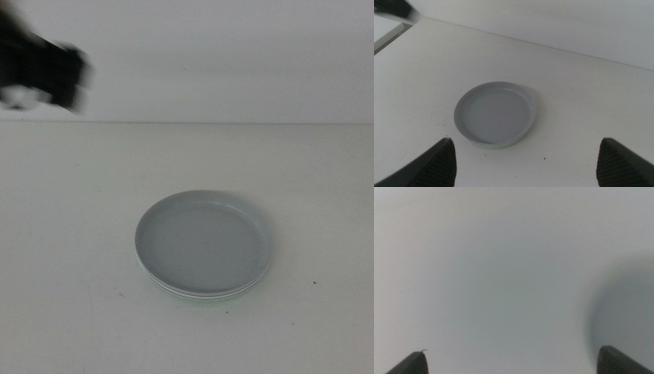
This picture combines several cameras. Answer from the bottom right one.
[INFO] the bowl at pixel (651, 322) ahead of fingertips along the approach axis: 228 mm.
[INFO] the bowl at pixel (651, 322) horizontal offset from tool tip: 189 mm to the right.
